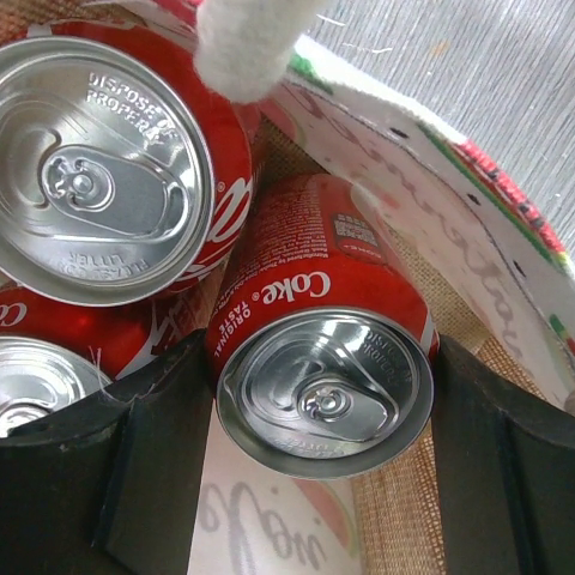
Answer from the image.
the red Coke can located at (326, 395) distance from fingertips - 4 centimetres
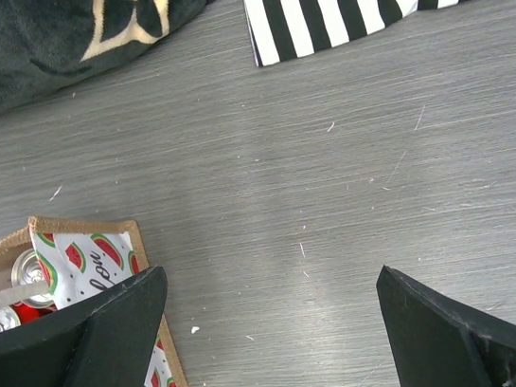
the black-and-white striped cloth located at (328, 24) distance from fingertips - 35 centimetres
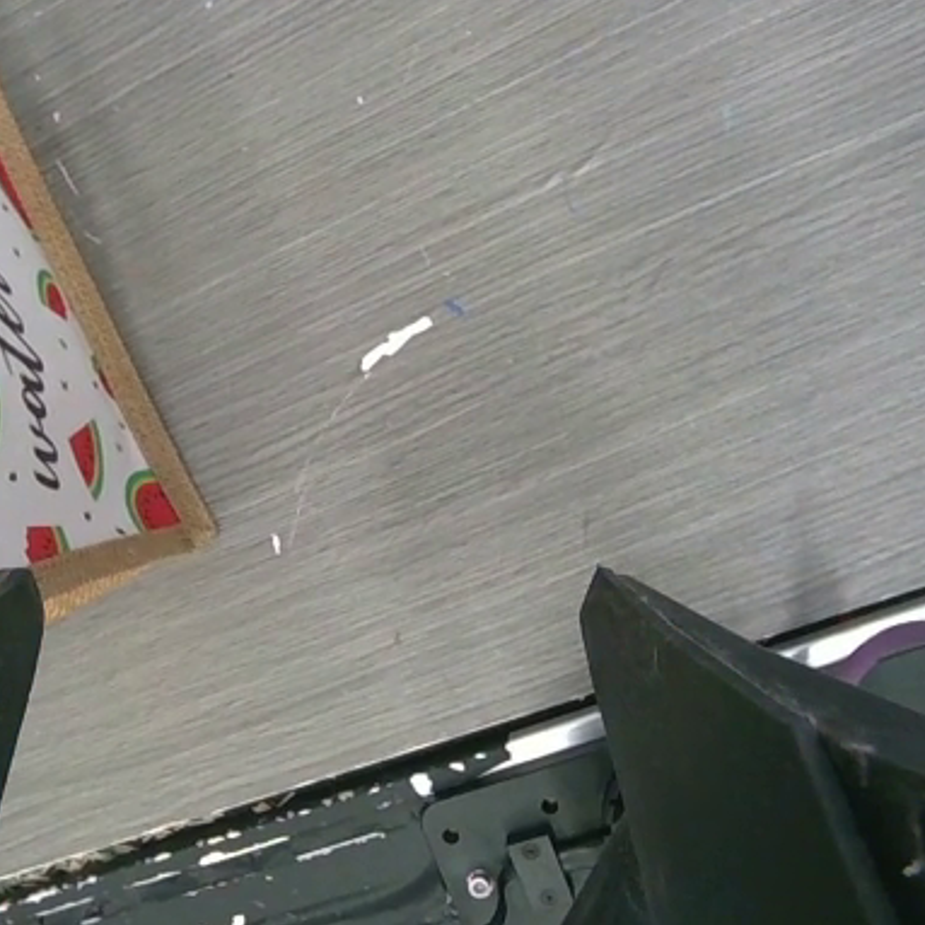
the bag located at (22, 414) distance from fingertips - 18 centimetres
